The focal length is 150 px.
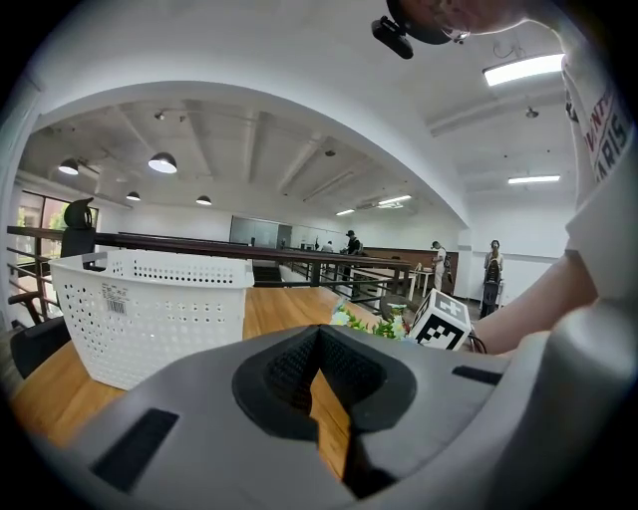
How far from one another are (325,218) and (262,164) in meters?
3.278

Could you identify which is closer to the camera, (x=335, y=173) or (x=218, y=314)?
(x=218, y=314)

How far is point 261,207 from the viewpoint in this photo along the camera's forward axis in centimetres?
572.8

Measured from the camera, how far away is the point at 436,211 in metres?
4.108

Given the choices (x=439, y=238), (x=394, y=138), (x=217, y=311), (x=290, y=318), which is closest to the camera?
(x=217, y=311)

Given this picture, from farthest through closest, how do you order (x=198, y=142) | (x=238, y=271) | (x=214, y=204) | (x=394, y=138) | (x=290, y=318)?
(x=214, y=204) > (x=198, y=142) > (x=394, y=138) > (x=290, y=318) > (x=238, y=271)

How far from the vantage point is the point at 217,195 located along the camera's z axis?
4998mm

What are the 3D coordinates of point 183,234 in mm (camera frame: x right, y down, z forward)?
(-5281, -732, 4740)

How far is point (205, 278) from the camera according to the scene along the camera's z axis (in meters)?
0.319

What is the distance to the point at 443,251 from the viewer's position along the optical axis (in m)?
3.624

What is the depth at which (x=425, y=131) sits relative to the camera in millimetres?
1854

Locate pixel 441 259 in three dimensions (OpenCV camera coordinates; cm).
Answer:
(352.3, 18.3, 360.7)

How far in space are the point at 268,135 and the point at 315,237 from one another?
12.626 feet

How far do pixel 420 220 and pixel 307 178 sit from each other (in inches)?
162.16

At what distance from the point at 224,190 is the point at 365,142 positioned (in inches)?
227.23

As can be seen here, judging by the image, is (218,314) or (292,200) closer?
(218,314)

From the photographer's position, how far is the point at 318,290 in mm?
934

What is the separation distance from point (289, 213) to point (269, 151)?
2796 mm

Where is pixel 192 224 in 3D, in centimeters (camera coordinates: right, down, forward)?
(-493.5, -112.7, 487.2)

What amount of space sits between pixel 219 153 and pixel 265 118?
2.188 m

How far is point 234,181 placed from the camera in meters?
5.183

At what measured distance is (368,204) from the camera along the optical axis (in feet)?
17.371

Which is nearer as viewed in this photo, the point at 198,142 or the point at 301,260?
the point at 301,260
